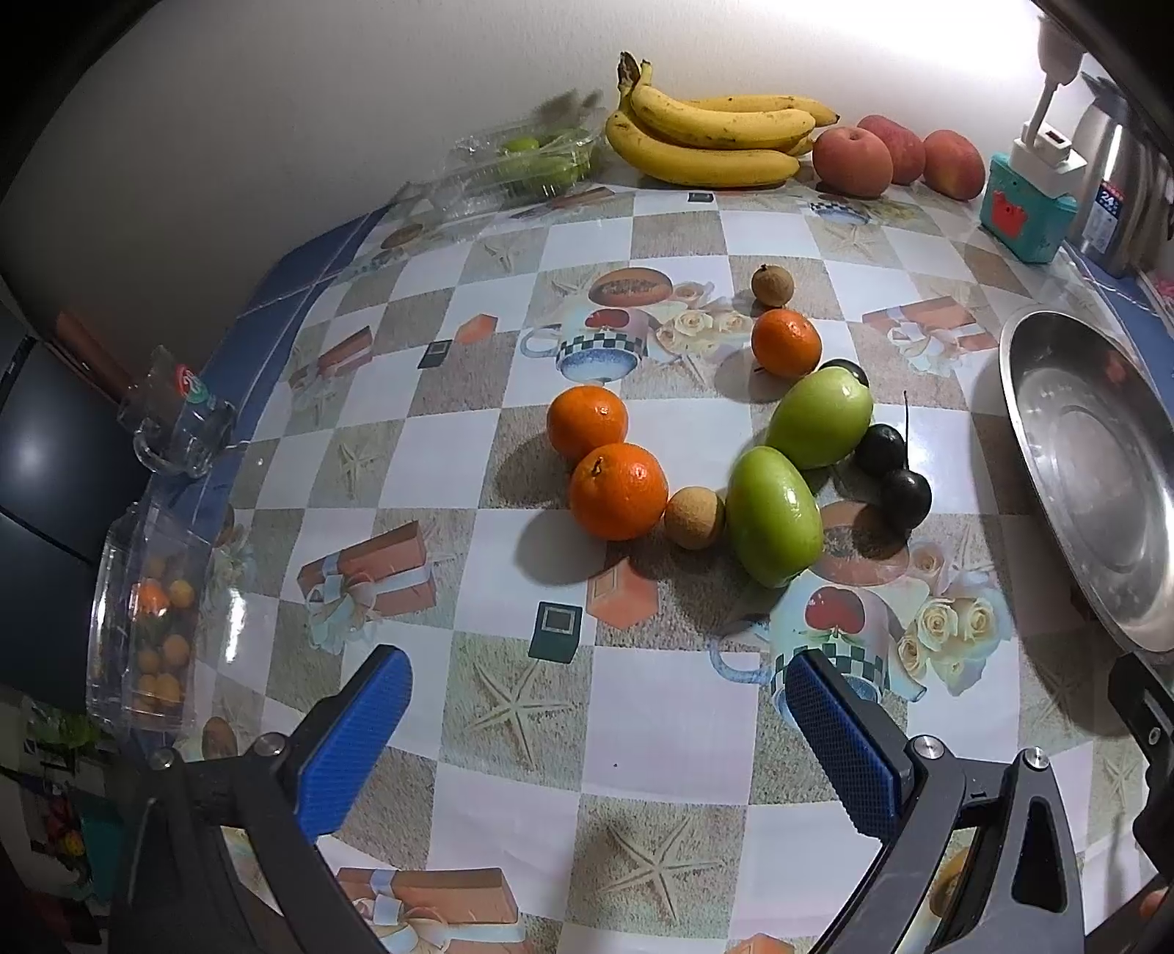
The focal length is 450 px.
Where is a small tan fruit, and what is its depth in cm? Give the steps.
Location: (695, 514)
Opposite edges: (693, 486), (693, 549)
Size in the image = 549 - 486 = 63 px
True size ≈ 2.5 cm
Depth = focal length × true size / size in the image = 450 × 2.5 / 63 = 17.9 cm
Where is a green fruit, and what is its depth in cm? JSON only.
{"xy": [772, 514], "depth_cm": 15.4}
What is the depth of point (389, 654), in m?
0.10
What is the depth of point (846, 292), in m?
0.23
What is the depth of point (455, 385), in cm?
25.9
